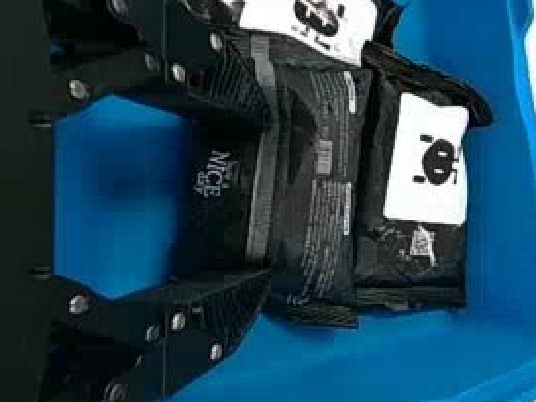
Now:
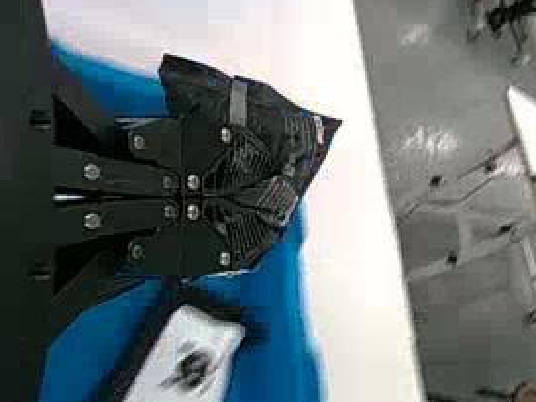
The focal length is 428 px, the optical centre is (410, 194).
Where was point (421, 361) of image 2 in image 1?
hidden
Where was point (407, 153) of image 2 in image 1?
hidden
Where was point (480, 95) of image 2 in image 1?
out of view
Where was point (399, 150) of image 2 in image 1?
hidden
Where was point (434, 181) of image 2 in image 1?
out of view
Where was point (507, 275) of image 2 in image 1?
out of view
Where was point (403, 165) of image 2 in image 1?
hidden
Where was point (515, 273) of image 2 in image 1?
out of view
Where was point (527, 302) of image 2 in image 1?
out of view
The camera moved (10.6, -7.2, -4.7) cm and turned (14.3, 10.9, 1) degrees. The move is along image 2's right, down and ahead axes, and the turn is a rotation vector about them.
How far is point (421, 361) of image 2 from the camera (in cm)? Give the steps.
Match in image 1: hidden, so can't triangulate
Depth ≈ 152.8 cm
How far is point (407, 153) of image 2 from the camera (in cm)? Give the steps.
Match in image 1: hidden, so can't triangulate
Depth ≈ 193.1 cm
